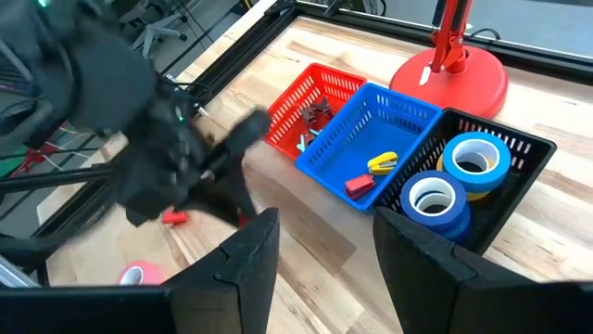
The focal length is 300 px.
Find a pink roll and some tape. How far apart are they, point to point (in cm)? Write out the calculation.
Pink roll: pixel (141, 274), depth ≈ 44.9 cm
Tape: pixel (473, 145), depth ≈ 31.6 cm
Difference across the image ≈ 46.4 cm
Depth difference = 44.9 - 31.6 = 13.3 cm
Total distance = √(difference across the image² + depth difference²) = √(46.4² + 13.3²) = 48.3 cm
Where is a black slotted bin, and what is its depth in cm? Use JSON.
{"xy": [532, 148], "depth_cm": 29.6}
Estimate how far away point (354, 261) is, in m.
0.351
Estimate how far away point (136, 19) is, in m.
3.213
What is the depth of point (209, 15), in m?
3.078
